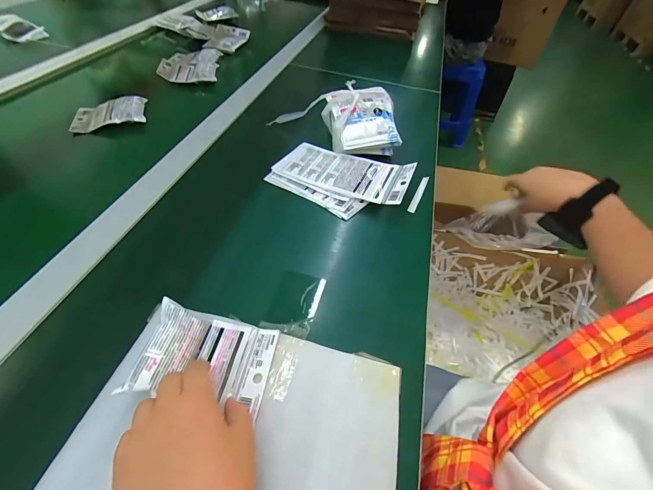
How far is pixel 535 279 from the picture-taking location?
0.979m

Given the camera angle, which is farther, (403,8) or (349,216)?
(403,8)

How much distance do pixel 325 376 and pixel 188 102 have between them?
2.416 ft

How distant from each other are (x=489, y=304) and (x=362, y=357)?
0.918 meters

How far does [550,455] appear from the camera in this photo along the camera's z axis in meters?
0.224

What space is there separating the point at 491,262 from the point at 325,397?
834 mm

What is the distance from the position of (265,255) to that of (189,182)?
7.60 inches

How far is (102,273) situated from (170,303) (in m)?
0.390

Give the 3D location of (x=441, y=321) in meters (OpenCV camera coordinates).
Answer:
(0.365, 0.245, 1.038)

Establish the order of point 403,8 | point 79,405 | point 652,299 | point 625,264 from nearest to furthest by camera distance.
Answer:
point 652,299 < point 625,264 < point 79,405 < point 403,8

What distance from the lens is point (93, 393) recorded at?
57.9cm

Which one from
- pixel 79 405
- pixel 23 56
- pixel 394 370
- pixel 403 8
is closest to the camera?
pixel 394 370

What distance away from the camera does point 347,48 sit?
1109 millimetres

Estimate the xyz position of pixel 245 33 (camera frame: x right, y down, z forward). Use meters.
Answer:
(-0.231, -0.604, 0.931)

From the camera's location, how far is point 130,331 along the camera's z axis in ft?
2.061

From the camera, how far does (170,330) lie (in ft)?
0.994

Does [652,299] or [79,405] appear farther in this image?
[79,405]

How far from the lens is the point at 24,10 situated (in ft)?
3.482

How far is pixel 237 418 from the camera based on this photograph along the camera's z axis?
0.266 metres

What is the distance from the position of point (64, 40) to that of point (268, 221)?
1.192 meters

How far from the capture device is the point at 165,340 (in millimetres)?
297

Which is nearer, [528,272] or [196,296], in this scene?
[196,296]

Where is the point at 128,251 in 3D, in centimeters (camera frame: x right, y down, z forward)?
(-37.4, 1.3, 61.6)
